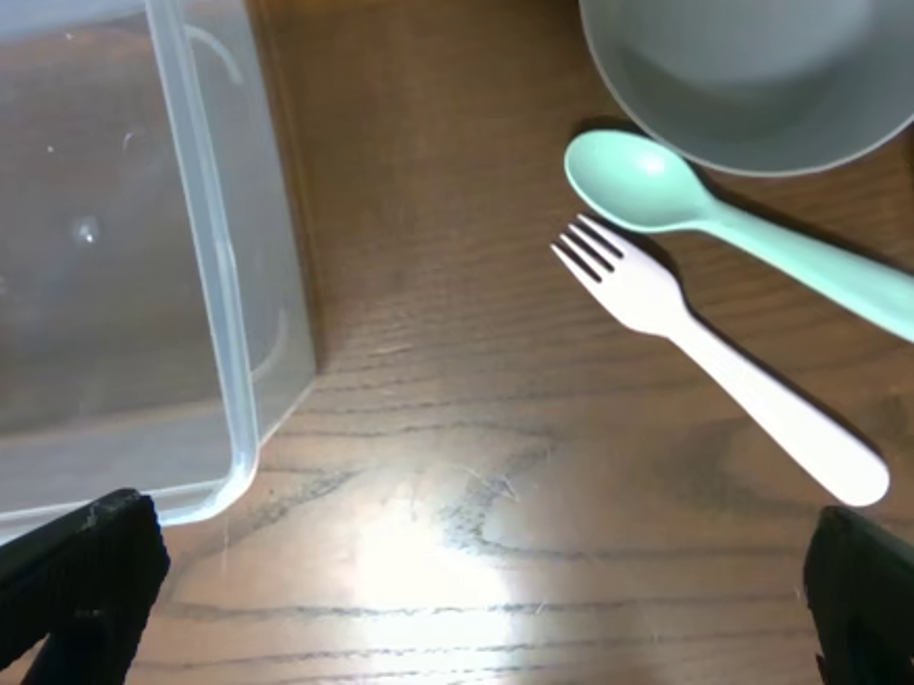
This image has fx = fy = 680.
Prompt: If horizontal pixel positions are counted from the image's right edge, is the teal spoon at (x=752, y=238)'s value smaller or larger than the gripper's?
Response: smaller

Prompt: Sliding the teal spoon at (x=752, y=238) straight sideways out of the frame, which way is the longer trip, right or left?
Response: left

